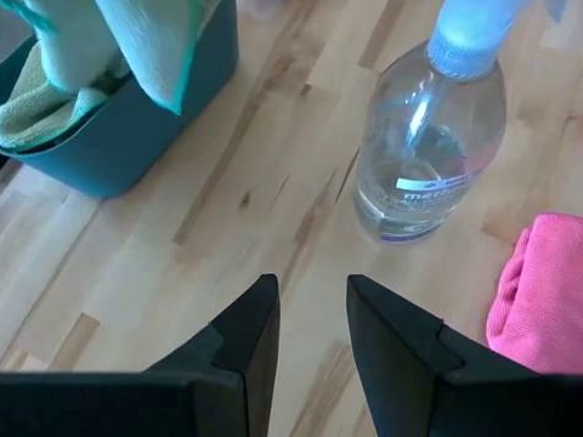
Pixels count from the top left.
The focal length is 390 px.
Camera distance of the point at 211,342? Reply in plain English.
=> That's 2.6 inches.
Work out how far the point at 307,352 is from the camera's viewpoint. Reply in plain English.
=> I'd say 13.3 inches.
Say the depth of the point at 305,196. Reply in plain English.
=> About 15.5 inches from the camera.
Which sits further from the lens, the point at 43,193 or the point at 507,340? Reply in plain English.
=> The point at 43,193.
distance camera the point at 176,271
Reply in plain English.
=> Close to 14.7 inches.
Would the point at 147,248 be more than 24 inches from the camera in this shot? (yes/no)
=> no
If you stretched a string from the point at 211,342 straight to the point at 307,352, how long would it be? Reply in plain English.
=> About 11.3 inches.
